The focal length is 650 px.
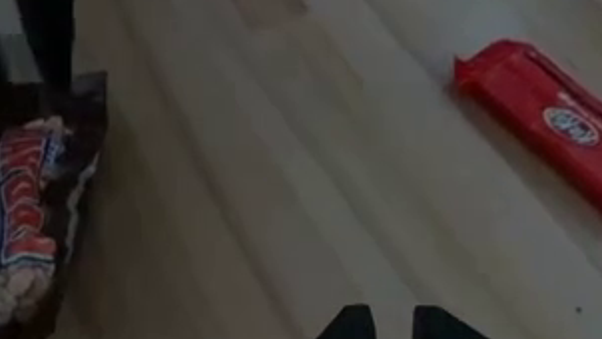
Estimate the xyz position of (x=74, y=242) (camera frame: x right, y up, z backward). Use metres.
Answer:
(-0.065, -0.021, -0.191)

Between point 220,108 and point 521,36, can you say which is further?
point 521,36

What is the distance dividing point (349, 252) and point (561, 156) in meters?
0.080

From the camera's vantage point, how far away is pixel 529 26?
26.0 centimetres

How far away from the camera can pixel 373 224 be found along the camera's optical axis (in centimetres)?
20.1

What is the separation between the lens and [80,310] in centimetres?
17.8

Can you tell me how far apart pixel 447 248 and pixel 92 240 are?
4.17 inches

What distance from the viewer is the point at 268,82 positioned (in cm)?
23.3

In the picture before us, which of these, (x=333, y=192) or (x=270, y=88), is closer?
(x=333, y=192)

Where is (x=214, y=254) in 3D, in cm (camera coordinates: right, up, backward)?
(-2.5, -2.5, -19.1)

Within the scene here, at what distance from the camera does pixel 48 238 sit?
0.540 feet

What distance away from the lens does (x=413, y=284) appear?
18.9 cm

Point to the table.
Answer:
(232, 258)

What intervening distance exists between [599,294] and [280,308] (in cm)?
9.7

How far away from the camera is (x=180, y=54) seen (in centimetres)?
23.7

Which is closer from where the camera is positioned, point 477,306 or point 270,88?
point 477,306

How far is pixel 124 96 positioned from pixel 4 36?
5.1cm

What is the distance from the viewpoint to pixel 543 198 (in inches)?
8.31
